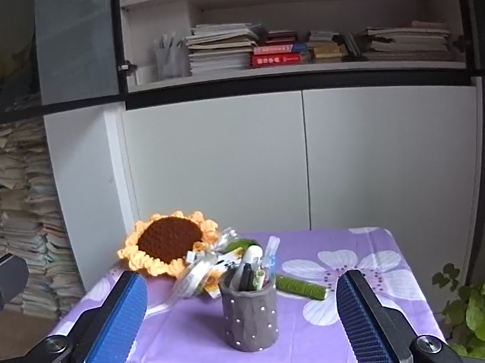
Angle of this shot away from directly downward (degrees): 75
